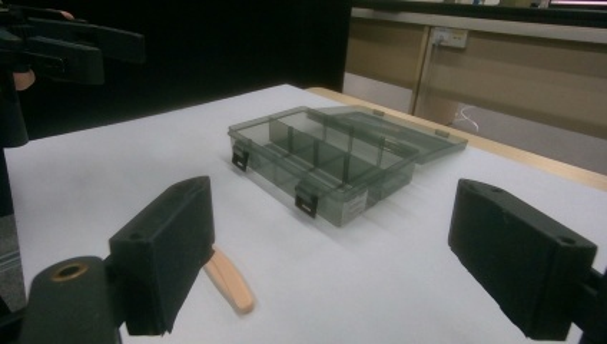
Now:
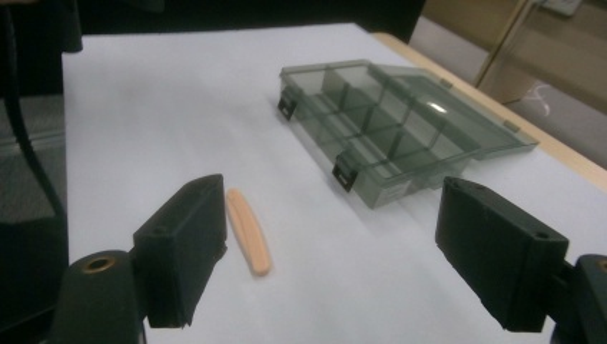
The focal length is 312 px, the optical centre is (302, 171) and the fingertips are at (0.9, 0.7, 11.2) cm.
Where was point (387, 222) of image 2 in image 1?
[357, 236]
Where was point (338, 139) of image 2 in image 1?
[294, 175]
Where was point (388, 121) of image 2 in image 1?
[336, 151]
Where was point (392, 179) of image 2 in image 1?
[349, 193]
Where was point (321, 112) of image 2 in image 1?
[273, 155]
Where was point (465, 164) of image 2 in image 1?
[412, 169]
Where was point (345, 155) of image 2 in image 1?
[302, 184]
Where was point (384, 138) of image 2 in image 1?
[335, 166]
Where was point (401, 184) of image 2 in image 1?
[359, 196]
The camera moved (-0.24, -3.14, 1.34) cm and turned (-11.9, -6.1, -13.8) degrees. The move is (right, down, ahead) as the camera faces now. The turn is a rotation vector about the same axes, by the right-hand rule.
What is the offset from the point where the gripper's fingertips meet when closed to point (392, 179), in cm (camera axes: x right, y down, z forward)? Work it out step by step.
Same point in image 1: (349, 193)
Lens distortion: small
With the camera's turn undone = (349, 193) rotated by (11.9, 6.1, 13.8) degrees = (385, 143)
Shift in y = 143 - 179 = -36 px
Pixels from centre = 143 - 171 = -28 px
Depth = (focal length * move down - pixels from centre * move ahead) / shift = (312 * (-3.14) - (-28) * 1.34) / (-36) = (-979.68 - (-37.52)) / (-36) = -942.16 / (-36) = 26.2 cm
Right of the camera = (x - centre x) * depth / focal length = (392 - 302) * 26.2 / 312 = 7.6 cm
Down from the camera = (y - centre y) * depth / focal length = (179 - 171) * 26.2 / 312 = 0.7 cm
Offset = (right, down, depth) - fingertips = (7.6, 0.7, 26.2) - (0.9, 0.7, 11.2) = (6.7, 0.0, 15.0) cm
Between the fingers? no
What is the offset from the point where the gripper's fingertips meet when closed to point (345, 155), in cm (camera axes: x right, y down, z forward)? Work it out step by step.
Same point in image 1: (302, 184)
Lens distortion: small
With the camera's turn undone = (302, 184) rotated by (11.9, 6.1, 13.8) degrees = (340, 123)
Shift in y = 123 - 155 = -32 px
Pixels from centre = 123 - 171 = -48 px
Depth = (focal length * move down - pixels from centre * move ahead) / shift = (312 * (-3.14) - (-48) * 1.34) / (-32) = (-979.68 - (-64.32)) / (-32) = -915.36 / (-32) = 28.6 cm
Right of the camera = (x - centre x) * depth / focal length = (345 - 302) * 28.6 / 312 = 3.9 cm
Down from the camera = (y - centre y) * depth / focal length = (155 - 171) * 28.6 / 312 = -1.5 cm
Offset = (right, down, depth) - fingertips = (3.9, -1.5, 28.6) - (0.9, 0.7, 11.2) = (3.0, -2.2, 17.4) cm
Between the fingers? no
